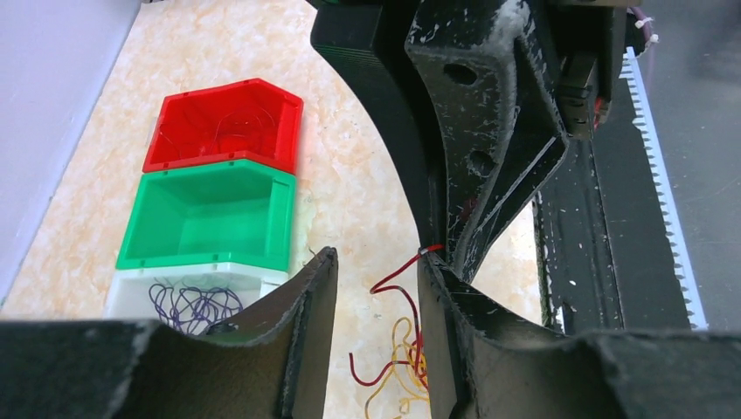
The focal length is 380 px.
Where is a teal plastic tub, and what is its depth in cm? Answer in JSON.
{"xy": [211, 213], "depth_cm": 50.4}
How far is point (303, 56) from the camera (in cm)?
59.2
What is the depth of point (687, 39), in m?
0.451
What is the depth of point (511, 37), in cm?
7.2
